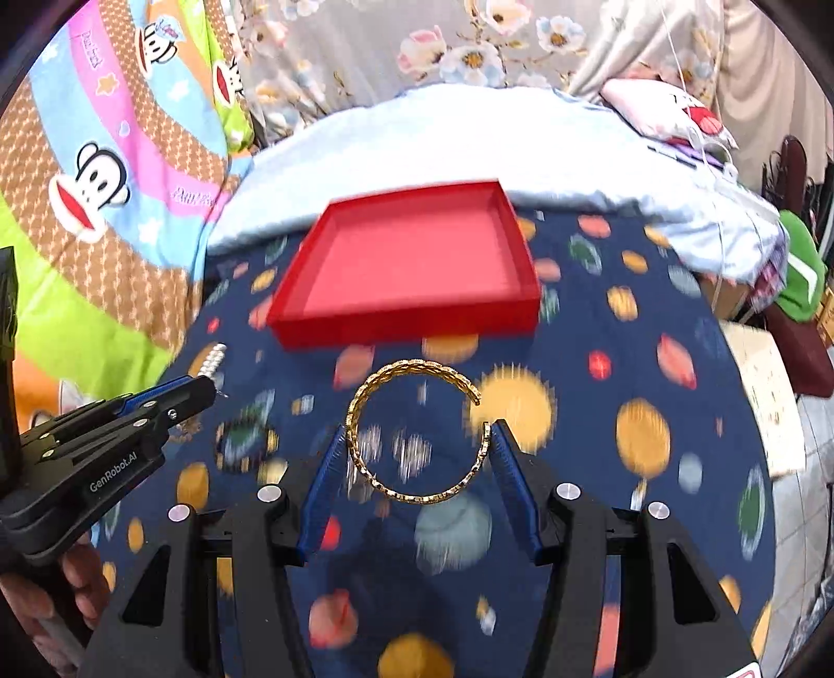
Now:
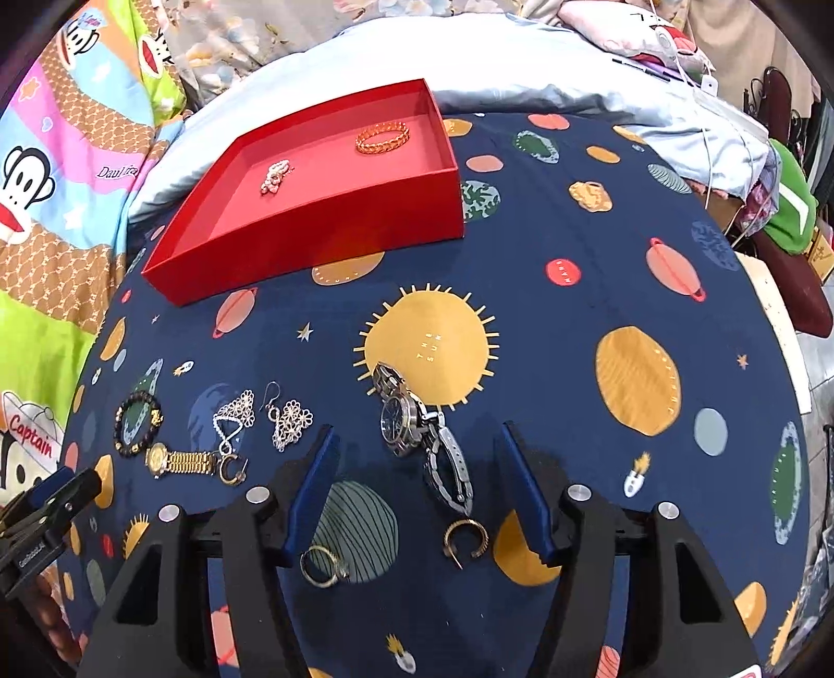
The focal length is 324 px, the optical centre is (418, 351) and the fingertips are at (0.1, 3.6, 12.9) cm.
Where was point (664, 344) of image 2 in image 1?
[663, 413]
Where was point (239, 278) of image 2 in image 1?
[349, 338]
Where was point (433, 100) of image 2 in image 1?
[510, 205]
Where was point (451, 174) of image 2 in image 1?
[534, 296]
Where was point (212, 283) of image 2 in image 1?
[325, 339]
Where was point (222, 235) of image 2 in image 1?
[354, 312]
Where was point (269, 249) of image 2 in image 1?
[383, 323]
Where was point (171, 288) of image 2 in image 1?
[288, 337]
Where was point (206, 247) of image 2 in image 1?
[336, 317]
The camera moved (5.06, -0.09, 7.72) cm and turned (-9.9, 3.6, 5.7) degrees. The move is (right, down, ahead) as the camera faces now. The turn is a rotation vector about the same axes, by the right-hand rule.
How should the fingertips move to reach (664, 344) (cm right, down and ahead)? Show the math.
Match in image 1: (663, 413)
Lens distortion: too large to triangulate
Depth ≈ 13.5 cm
Right of the camera ≈ 13.0 cm
Down from the camera ≈ -0.3 cm
From the fingertips = (right, down, depth) − fingertips = (13.0, -0.3, 13.5) − (0.1, 3.6, 12.9) = (12.9, -3.9, 0.6) cm
If I closed now, would that point be between the fingertips? no
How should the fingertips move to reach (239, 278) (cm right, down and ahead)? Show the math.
Match in image 1: (349, 338)
Lens distortion: too large to triangulate
Depth ≈ 19.9 cm
Right of the camera ≈ -12.6 cm
Down from the camera ≈ -5.1 cm
From the fingertips = (right, down, depth) − fingertips = (-12.6, -5.1, 19.9) − (0.1, 3.6, 12.9) = (-12.7, -8.7, 7.0) cm
If I closed now, would that point be between the fingertips? no
